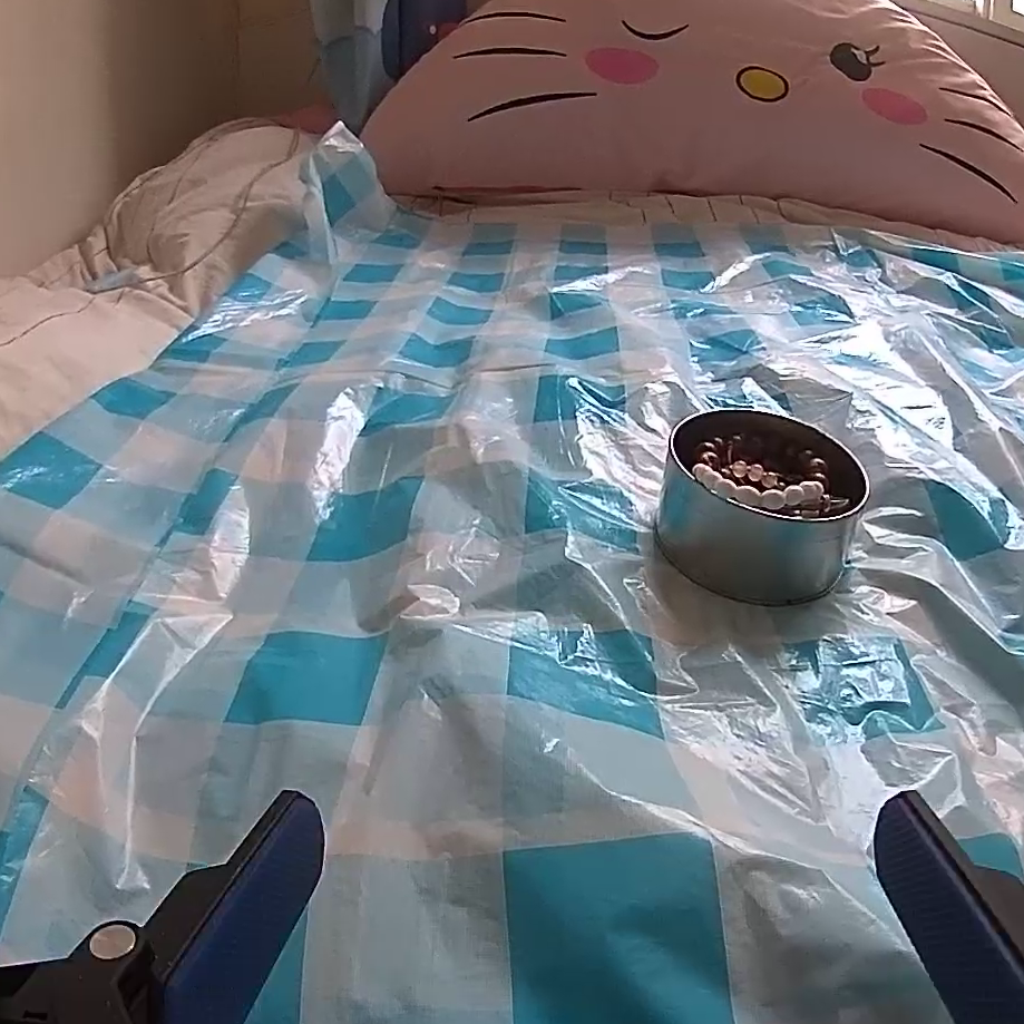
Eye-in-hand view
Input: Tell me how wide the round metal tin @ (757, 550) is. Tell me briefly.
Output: Width-wise, the round metal tin @ (757, 550) comes in at 8.9 cm.
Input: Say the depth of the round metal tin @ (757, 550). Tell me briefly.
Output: The round metal tin @ (757, 550) sits 29.1 cm from the camera.
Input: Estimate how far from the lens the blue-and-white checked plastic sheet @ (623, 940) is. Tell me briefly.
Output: The distance between the lens and the blue-and-white checked plastic sheet @ (623, 940) is 15.9 cm.
